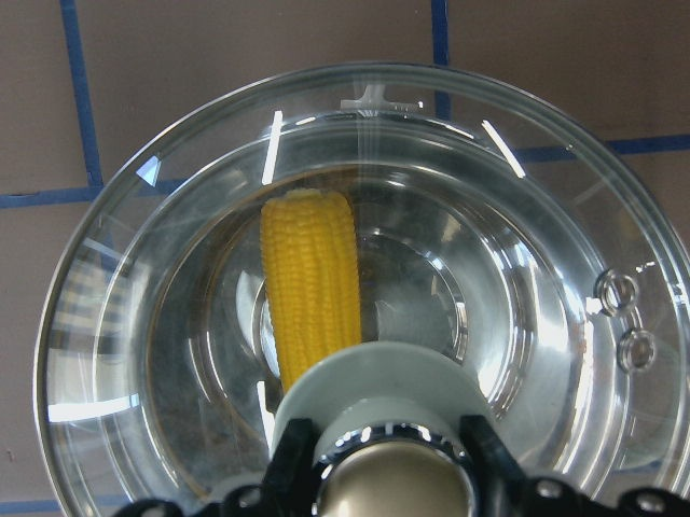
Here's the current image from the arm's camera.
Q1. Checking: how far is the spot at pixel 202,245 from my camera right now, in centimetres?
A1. Roughly 22.6 cm

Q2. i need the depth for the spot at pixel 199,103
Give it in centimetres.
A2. Roughly 33.2 cm

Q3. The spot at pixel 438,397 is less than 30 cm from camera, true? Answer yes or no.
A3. Yes

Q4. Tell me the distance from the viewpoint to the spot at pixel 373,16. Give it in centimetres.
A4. Roughly 32.0 cm

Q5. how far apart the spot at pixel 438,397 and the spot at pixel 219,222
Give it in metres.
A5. Roughly 0.128 m

